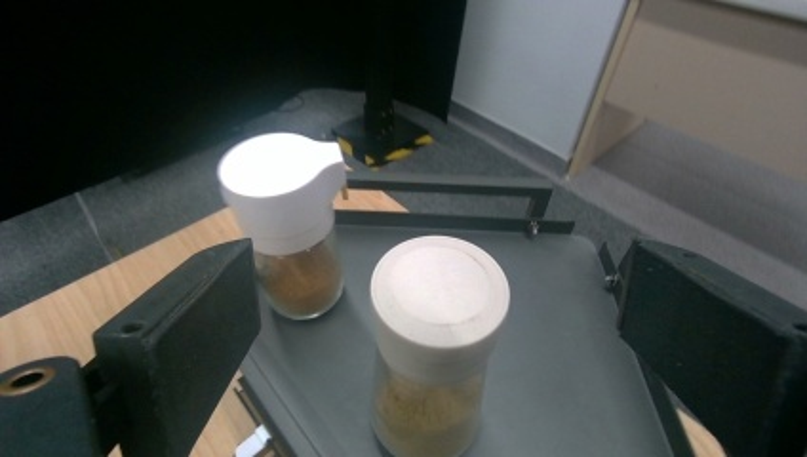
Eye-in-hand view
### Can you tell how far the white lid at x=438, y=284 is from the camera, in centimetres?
18.3

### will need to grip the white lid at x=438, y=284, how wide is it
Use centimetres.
5.5

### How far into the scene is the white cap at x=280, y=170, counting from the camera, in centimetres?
24.5

